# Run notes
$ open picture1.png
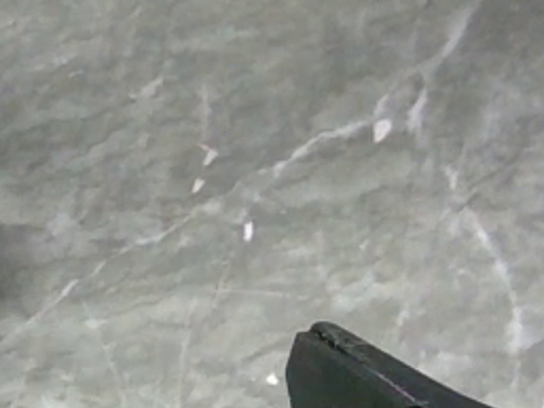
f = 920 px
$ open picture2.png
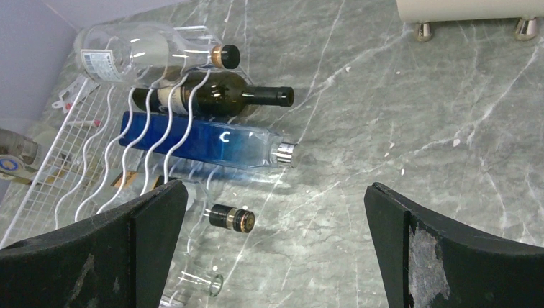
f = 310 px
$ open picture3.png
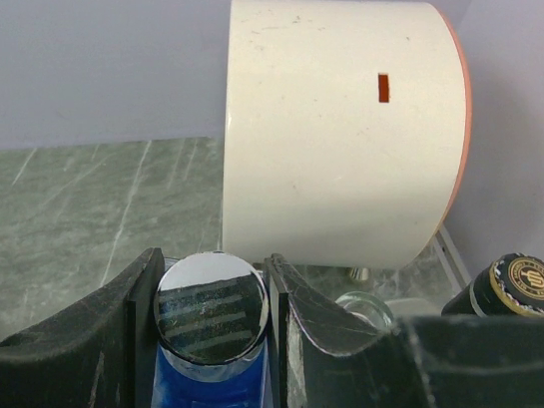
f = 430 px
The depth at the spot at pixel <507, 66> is 476 millimetres.
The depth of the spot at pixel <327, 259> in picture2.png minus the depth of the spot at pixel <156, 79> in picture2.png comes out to -62 millimetres.
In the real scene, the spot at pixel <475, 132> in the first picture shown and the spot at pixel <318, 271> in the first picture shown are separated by 92 millimetres, point to point.
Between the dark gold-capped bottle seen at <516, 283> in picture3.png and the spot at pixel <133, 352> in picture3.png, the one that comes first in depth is the spot at pixel <133, 352> in picture3.png.
